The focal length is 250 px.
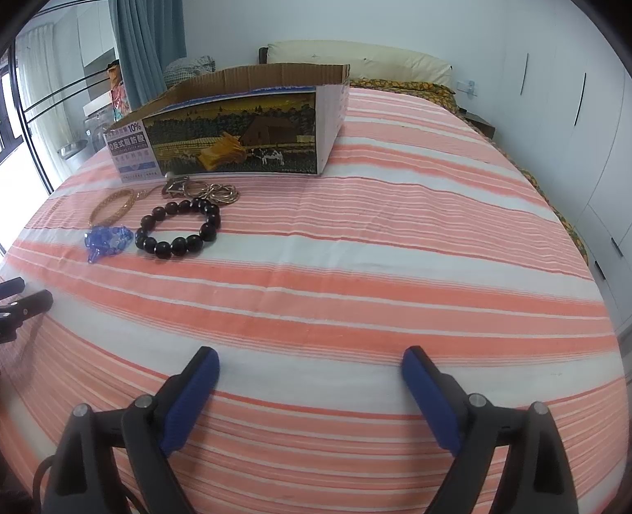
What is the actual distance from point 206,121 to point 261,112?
56 millimetres

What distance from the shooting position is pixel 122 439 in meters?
0.044

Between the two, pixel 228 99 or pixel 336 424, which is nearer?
pixel 336 424

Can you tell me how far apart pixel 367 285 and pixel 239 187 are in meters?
0.147

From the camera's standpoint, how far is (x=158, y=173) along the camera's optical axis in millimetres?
244

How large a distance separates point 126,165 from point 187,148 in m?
0.109

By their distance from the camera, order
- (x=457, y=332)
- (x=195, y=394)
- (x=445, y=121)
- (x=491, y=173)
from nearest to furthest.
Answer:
(x=195, y=394) < (x=457, y=332) < (x=491, y=173) < (x=445, y=121)

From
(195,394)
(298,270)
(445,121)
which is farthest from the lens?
(445,121)

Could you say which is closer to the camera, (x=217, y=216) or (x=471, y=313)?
(x=471, y=313)

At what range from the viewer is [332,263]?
0.152m

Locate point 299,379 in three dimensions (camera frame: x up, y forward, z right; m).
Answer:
(-0.055, 0.104, -0.007)

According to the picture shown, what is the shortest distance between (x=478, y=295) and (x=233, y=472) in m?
0.166

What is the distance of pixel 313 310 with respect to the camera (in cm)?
13.0

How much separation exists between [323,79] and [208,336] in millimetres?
364

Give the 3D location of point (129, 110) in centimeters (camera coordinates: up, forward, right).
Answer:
(107.7, 118.6, -129.3)

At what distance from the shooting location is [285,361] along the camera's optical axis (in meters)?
0.110

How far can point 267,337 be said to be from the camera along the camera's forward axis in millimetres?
119

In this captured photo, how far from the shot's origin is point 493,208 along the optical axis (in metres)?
0.203

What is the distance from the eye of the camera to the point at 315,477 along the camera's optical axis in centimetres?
7.3

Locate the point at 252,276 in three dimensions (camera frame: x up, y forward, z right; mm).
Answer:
(-11, 146, -38)

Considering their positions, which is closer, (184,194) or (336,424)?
(336,424)

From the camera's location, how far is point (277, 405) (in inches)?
3.76

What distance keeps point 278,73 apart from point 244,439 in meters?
0.423
